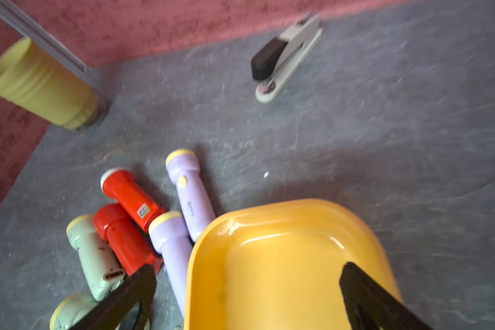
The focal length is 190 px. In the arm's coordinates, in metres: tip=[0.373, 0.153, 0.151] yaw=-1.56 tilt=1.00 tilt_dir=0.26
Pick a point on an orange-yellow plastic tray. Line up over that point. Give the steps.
Orange-yellow plastic tray: at (270, 254)
Where the gripper would land: (286, 276)
Offset right in the picture ≈ -0.015 m
Offset up in the picture ≈ 0.019 m
Picture right, in the arm's axes = (cos(yaw), sin(yaw)) = (cos(-1.56), sin(-1.56)) = (0.011, -1.000)
Picture up, in the arm's axes = (-sin(yaw), cos(yaw)) = (1.000, 0.011)
Move = offset right × picture right + offset up × picture up = -0.015 × (0.011, -1.000) + 0.019 × (1.000, 0.011) = (0.019, 0.015) m
New position = tip + move = (0.373, 0.153) + (0.019, 0.015) = (0.392, 0.168) m
Length of the move = √(0.019² + 0.015²) = 0.024 m
Lined up to begin with (within 0.02 m)? 0.024 ≥ 0.02, so no
